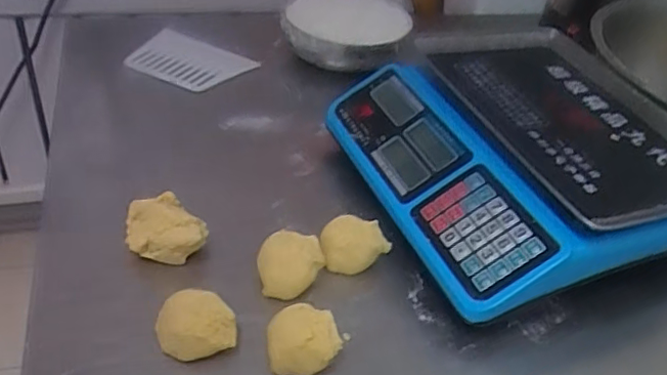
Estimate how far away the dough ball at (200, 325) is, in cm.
48.7
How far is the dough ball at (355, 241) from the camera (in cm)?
57.4
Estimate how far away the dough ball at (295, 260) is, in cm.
54.0
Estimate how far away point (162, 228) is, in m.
0.533
